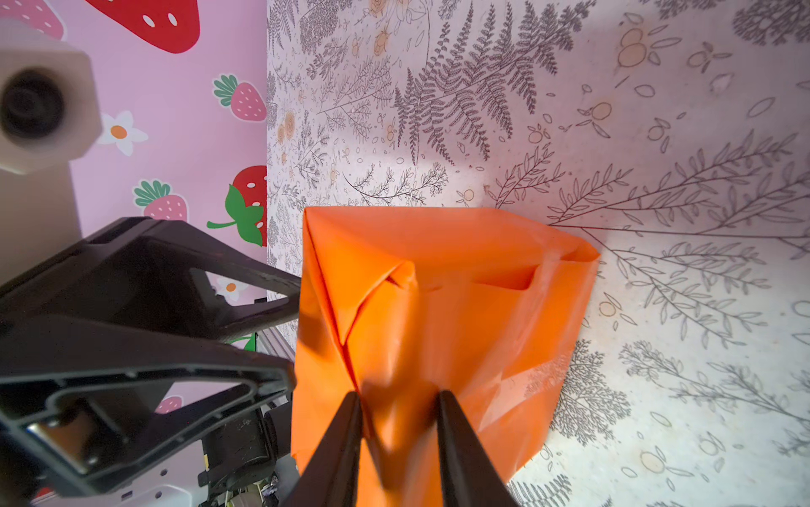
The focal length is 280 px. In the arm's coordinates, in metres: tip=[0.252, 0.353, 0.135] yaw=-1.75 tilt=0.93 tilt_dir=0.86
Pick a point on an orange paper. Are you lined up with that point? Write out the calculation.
Orange paper: pixel (445, 296)
Spot straight below the gripper: (397, 409)
Gap right in the image ≈ 0.021 m
Gap up in the image ≈ 0.039 m
Image right, in the arm's axes = (cos(yaw), sin(yaw)) = (cos(-1.75), sin(-1.75)) = (-0.178, -0.984)
Image up, in the arm's axes = (-sin(yaw), cos(yaw)) = (0.984, -0.178)
Move = gap right · image right + gap up · image up = 0.021 · (-0.178, -0.984) + 0.039 · (0.984, -0.178) = (0.035, -0.028) m
New position = tip + move = (0.252, 0.353) + (0.035, -0.028) = (0.287, 0.325) m
Length of the move = √(0.035² + (-0.028)²) = 0.045 m
Lined up (within 0.02 m)? 0.045 ≥ 0.02, so no
